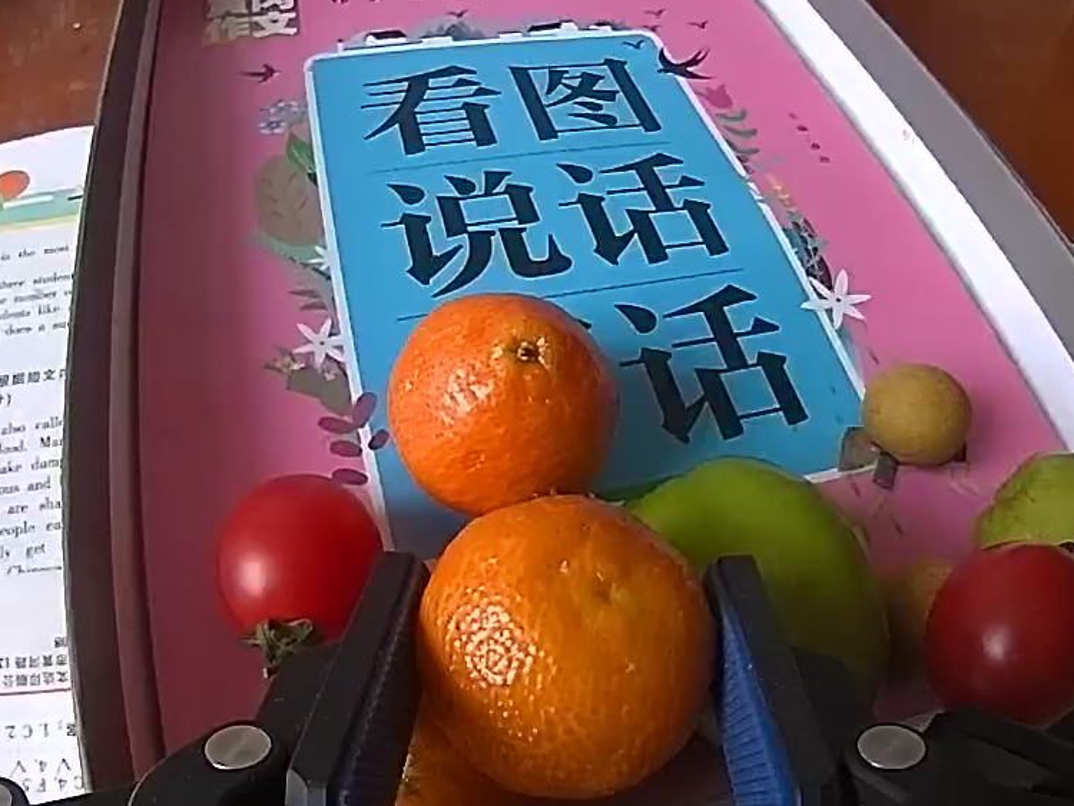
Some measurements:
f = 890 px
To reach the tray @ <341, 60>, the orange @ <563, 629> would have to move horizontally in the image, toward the left.
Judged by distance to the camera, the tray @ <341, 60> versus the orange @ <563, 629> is farther.
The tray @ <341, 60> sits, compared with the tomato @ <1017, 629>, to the left in the photo.
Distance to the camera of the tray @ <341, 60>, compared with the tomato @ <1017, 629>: farther.
